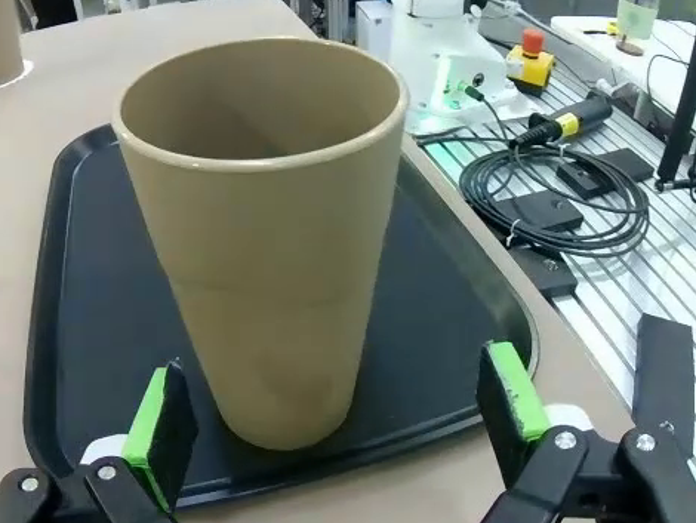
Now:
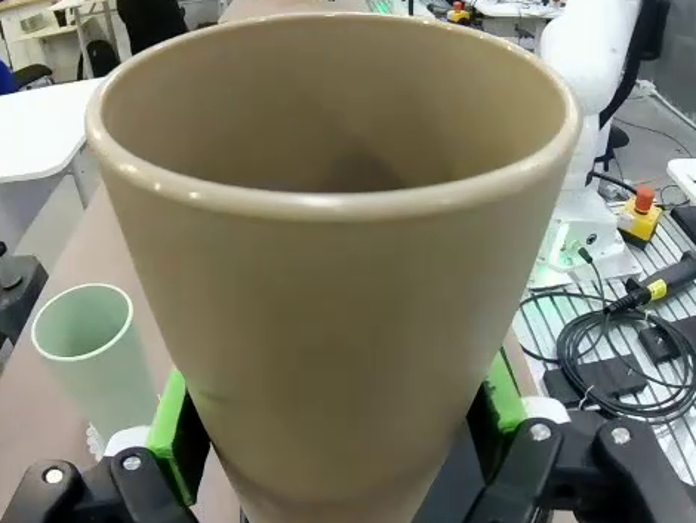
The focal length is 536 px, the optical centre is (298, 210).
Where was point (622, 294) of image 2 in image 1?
[526, 131]
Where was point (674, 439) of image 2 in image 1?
[634, 275]
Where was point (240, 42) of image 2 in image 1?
moved
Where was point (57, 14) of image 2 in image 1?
out of view
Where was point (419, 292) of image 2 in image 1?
on the gripper
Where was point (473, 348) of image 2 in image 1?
on the gripper
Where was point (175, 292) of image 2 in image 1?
on the gripper
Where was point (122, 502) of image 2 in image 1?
on the gripper
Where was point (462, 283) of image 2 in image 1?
on the gripper
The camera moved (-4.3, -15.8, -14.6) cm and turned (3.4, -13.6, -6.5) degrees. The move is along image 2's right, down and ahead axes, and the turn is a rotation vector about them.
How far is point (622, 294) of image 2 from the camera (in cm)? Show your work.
Match in image 1: (526, 131)
Lens distortion: too large to triangulate
Estimated depth ≈ 75.3 cm
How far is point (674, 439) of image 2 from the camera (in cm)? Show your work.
Match in image 1: (634, 275)
Lens distortion: too large to triangulate
Estimated depth ≈ 53.6 cm
